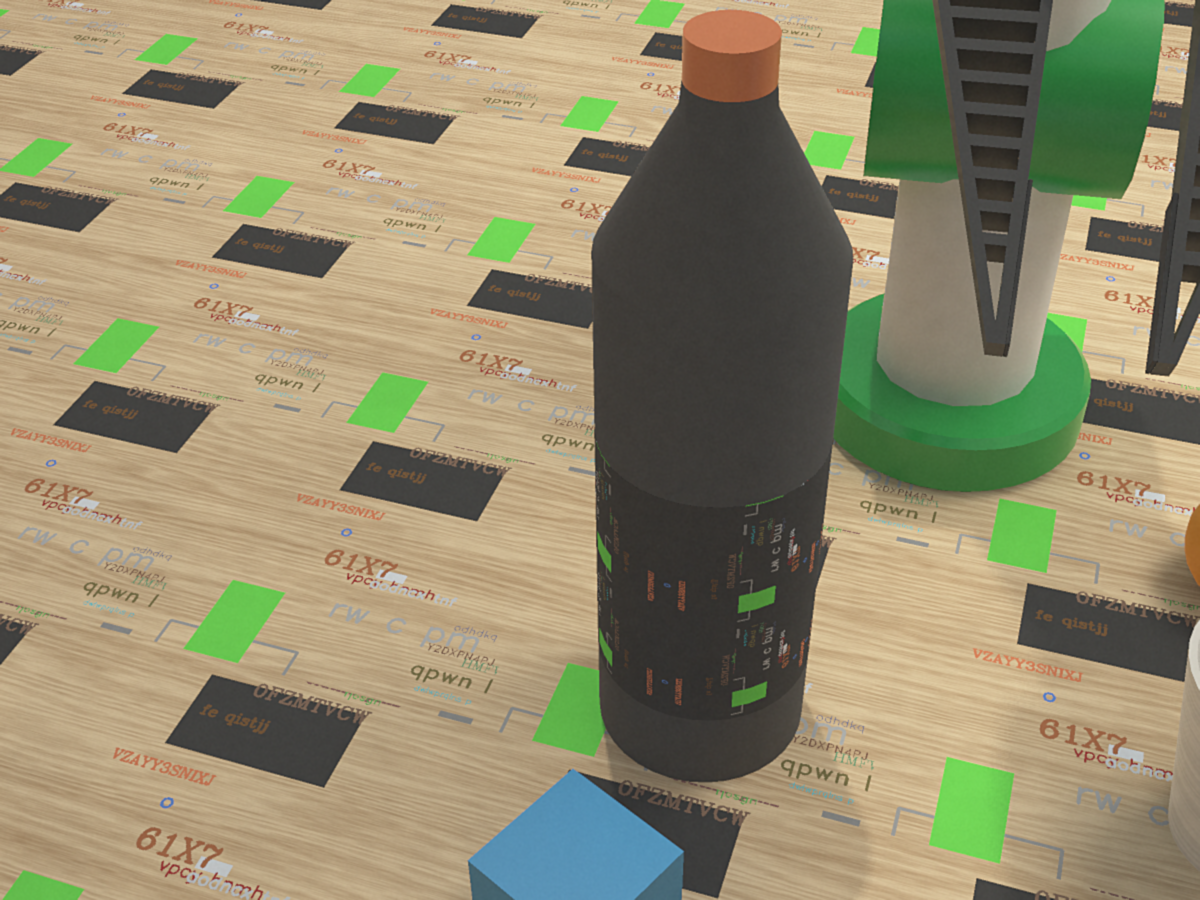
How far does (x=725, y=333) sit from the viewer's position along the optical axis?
0.483 m

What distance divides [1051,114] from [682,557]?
25.7cm

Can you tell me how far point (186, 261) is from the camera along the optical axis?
0.932m

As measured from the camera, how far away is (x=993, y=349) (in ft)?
1.181

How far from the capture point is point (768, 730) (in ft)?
2.043

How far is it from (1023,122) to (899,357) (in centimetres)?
40.7

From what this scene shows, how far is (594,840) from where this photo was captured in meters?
0.547

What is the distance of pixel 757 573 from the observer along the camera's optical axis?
21.89 inches

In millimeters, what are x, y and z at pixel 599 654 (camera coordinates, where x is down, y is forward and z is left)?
(85, 638, 0)

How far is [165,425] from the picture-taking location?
813mm

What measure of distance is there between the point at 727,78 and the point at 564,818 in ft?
0.881

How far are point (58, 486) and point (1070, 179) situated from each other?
512 millimetres

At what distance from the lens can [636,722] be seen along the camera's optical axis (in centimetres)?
62.3

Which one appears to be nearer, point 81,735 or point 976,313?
point 81,735

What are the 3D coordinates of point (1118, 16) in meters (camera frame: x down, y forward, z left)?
(-0.179, 0.630, -0.214)

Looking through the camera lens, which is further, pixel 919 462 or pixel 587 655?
pixel 919 462

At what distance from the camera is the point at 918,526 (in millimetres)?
747

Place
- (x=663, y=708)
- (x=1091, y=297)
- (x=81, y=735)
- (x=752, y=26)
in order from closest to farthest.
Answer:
(x=752, y=26) < (x=663, y=708) < (x=81, y=735) < (x=1091, y=297)

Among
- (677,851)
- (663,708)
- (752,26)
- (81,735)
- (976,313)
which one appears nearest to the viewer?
(752,26)

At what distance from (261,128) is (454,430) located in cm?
36.4

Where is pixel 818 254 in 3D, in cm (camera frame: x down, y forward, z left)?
(-6.2, 48.8, -7.0)

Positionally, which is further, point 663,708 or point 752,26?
point 663,708

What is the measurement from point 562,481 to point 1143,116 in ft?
1.056
